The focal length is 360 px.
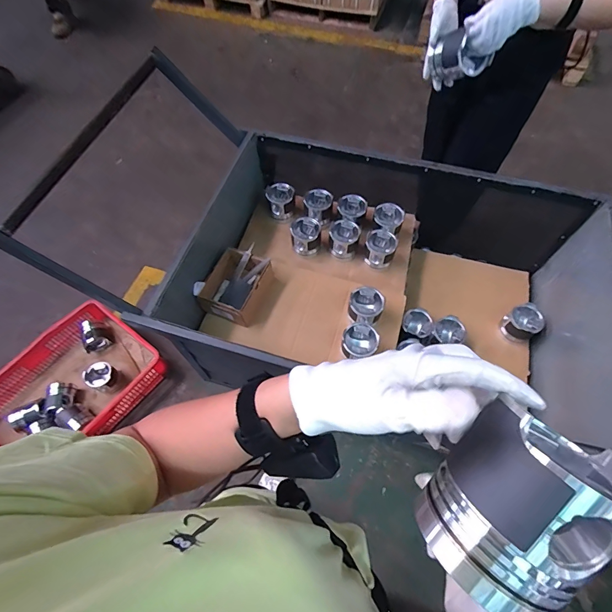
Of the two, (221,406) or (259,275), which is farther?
(259,275)

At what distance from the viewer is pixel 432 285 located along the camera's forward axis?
51.07 inches

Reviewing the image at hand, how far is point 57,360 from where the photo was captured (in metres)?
1.48

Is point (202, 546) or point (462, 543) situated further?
point (462, 543)

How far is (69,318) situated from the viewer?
1.45 metres

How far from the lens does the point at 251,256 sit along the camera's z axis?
3.646 feet

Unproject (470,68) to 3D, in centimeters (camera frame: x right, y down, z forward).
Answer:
(39.3, -57.0, 86.7)

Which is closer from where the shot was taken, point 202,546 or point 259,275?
point 202,546

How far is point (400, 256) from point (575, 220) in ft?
1.71

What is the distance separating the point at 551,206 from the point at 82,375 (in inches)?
67.41

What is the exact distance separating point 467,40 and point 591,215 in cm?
61.7

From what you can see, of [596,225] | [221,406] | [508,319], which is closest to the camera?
[221,406]

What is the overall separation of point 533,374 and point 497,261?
505 mm

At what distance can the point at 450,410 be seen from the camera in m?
0.19

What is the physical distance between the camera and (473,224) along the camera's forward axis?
142.8cm

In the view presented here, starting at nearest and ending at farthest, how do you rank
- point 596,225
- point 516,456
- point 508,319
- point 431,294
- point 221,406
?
point 516,456 < point 221,406 < point 596,225 < point 508,319 < point 431,294

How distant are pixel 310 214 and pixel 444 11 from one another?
62.0 cm

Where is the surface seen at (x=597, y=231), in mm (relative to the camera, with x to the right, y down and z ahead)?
(798, -205, 990)

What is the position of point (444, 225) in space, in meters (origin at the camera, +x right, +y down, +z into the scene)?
(0.595, -0.344, 1.552)

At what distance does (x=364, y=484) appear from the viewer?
1.26 metres

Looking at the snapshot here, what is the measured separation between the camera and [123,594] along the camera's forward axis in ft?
0.54

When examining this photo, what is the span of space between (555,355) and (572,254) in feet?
1.02

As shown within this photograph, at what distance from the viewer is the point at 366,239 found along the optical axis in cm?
114.5
